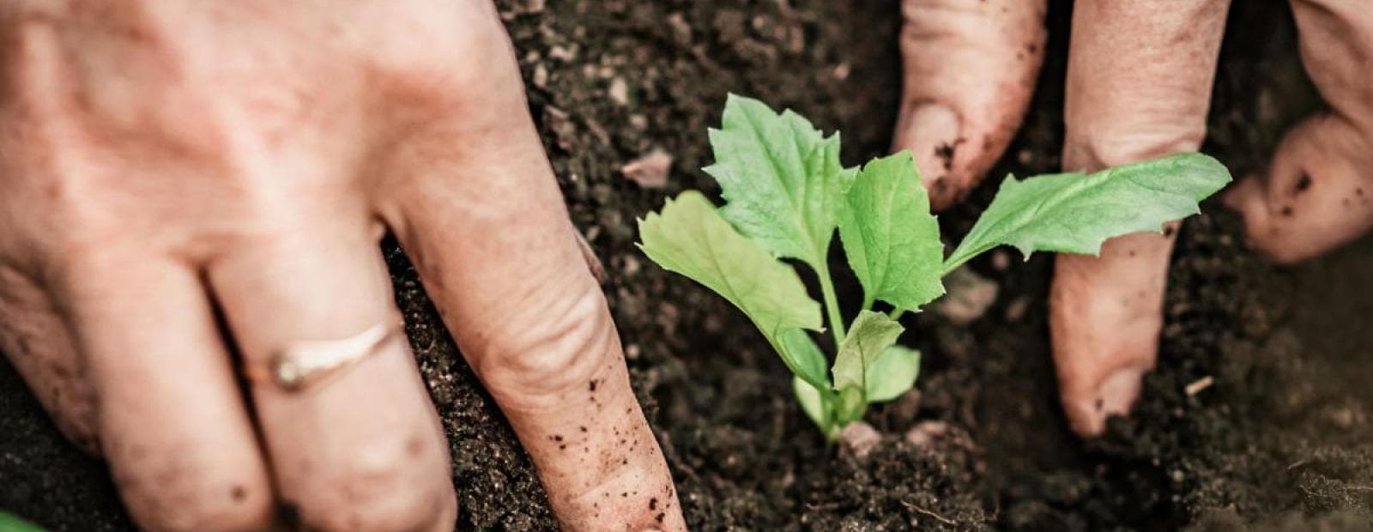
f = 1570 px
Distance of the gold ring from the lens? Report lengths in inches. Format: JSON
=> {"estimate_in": 7.5}
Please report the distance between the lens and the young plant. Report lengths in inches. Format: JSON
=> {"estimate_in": 8.8}
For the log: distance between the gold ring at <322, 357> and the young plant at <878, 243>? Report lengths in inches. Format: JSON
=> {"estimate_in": 3.2}
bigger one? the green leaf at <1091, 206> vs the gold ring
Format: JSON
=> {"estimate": "green leaf"}
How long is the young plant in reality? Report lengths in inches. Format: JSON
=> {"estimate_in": 3.3}
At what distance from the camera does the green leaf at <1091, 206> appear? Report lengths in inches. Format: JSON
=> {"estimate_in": 9.0}
